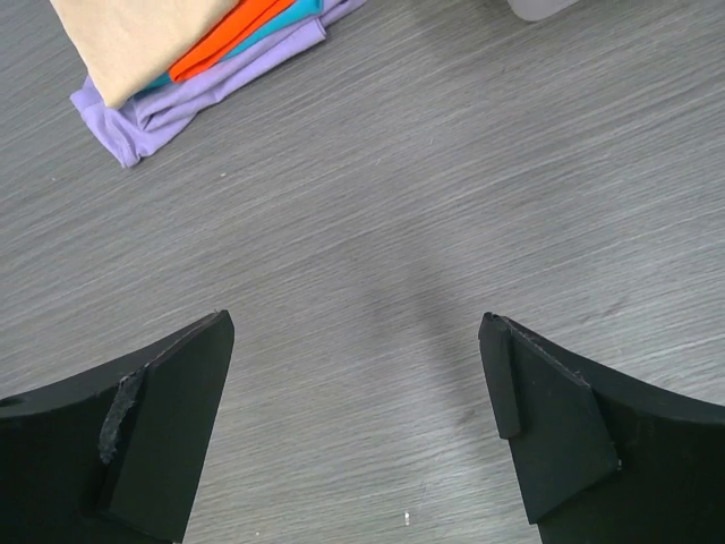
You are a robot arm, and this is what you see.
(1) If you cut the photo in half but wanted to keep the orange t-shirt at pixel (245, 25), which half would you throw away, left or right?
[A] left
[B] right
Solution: [B] right
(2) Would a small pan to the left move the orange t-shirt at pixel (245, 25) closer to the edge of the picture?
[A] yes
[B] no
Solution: [B] no
